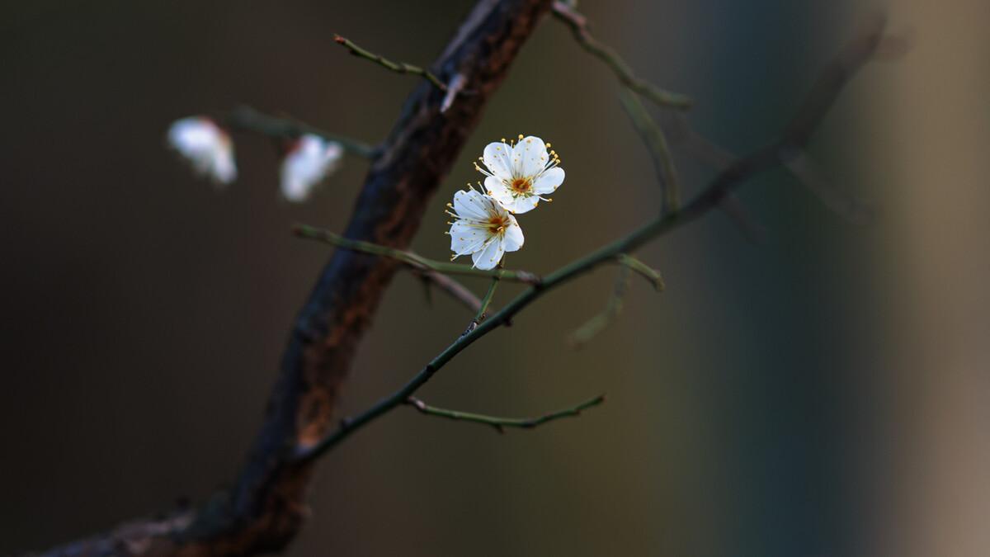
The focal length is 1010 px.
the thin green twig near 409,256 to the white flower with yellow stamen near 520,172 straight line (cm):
4
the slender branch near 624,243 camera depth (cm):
31
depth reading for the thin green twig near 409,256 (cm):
28
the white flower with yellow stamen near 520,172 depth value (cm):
26
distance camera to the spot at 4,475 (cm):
45
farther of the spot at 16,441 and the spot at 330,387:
spot at 16,441
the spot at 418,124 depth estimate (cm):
31
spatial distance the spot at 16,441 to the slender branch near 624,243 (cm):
31
